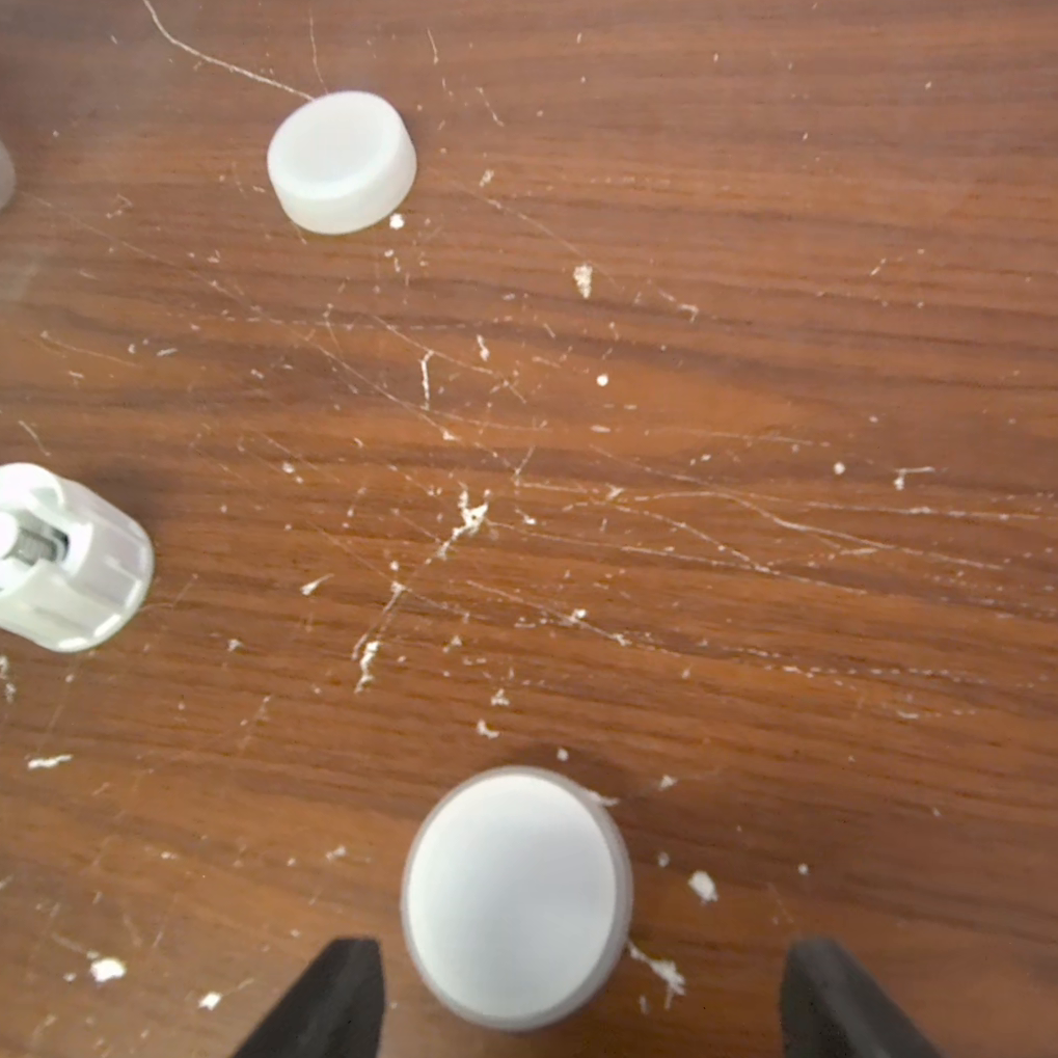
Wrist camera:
Prompt: Would the white cap seen at (340, 152) go between two walls 2 cm apart? Answer yes or no.
Response: No.

